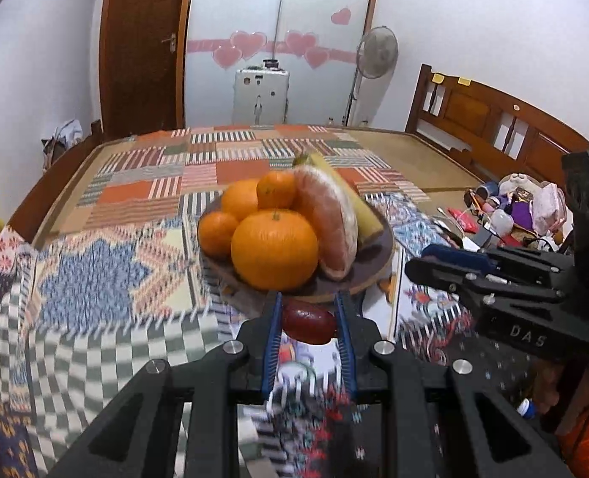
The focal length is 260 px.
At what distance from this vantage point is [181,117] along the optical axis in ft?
5.732

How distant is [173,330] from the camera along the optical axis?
0.582 ft

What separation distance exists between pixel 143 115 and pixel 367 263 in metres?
2.727

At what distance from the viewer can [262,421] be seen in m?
0.131

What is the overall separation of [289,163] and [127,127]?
225.4cm

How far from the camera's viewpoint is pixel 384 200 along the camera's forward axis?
362mm

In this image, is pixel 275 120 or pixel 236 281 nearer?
pixel 236 281

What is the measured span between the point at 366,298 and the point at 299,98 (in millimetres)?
2133

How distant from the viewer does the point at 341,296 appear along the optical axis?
0.113 meters

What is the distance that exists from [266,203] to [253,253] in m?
0.053

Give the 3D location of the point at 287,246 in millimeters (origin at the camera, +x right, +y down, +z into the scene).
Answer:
(-5, 5, 176)

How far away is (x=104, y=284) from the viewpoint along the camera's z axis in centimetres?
20.0

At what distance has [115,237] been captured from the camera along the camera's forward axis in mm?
253

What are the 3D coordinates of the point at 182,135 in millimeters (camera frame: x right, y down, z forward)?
(-519, -466, 1046)

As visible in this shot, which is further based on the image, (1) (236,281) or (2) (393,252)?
(2) (393,252)

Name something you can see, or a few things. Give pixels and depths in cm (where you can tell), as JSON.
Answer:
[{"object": "brown plate", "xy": [372, 273], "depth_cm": 21.5}, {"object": "wooden bench", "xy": [491, 125], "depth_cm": 96.3}, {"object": "dark red date", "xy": [308, 324], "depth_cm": 10.2}, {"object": "banana", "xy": [354, 199]}, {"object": "pomelo wedge", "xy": [330, 221], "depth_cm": 20.4}]

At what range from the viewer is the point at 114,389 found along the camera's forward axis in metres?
0.128
